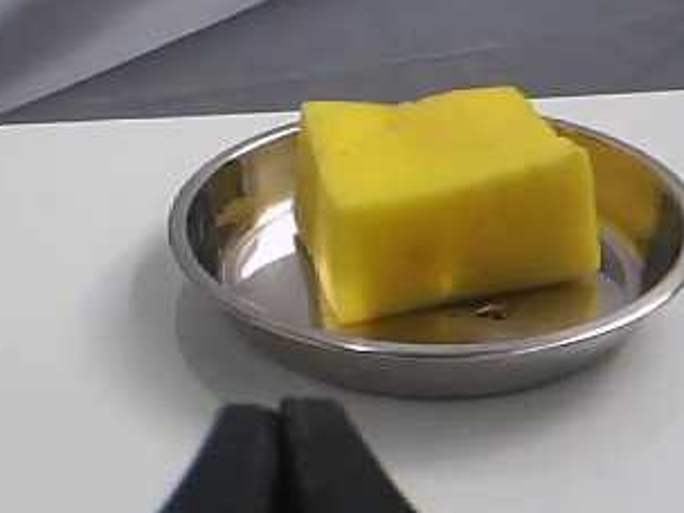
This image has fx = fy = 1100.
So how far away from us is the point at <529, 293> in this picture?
Roughly 0.489 m.
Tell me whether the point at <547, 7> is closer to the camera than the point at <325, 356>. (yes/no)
No.
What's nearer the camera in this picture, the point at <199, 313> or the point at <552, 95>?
The point at <199, 313>.
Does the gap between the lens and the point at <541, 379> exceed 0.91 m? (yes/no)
No.
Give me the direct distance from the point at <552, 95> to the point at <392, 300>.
Roughly 0.759 m.
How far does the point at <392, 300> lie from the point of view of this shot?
Roughly 0.468 m.
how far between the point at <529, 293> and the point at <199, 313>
Roughly 0.145 m.
